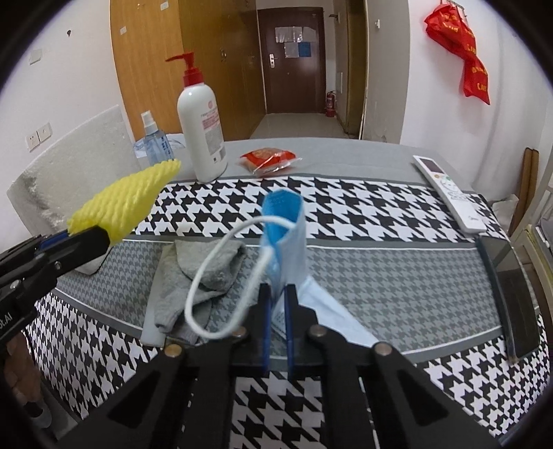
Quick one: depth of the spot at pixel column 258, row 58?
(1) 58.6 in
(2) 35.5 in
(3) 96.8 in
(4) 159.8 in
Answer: 3
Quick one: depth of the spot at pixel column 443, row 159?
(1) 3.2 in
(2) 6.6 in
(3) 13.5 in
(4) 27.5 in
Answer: 3
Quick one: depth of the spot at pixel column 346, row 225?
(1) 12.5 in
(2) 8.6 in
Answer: 2
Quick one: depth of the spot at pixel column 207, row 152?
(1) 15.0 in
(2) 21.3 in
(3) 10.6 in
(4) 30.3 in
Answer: 3
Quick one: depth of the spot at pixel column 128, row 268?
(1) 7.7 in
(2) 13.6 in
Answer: 1
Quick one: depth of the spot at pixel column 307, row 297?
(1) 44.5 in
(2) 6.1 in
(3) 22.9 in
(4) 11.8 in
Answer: 2
